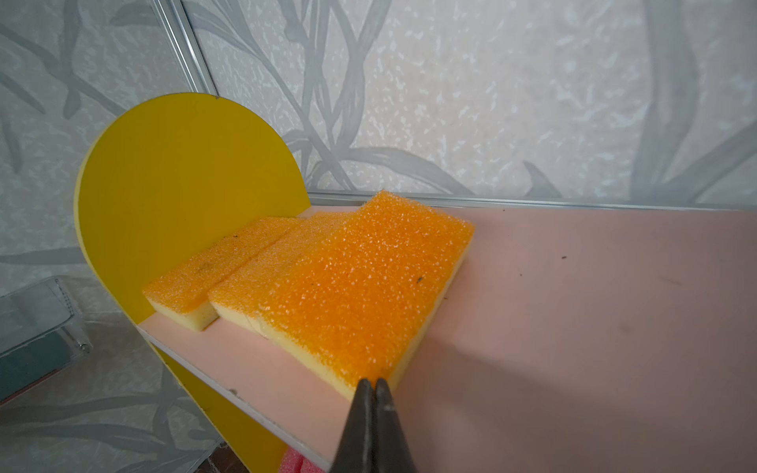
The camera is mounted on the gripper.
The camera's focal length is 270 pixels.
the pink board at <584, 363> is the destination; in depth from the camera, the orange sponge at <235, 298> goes closer
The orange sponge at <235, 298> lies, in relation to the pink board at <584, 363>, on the left side of it in the image.
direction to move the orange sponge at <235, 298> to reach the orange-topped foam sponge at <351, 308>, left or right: right
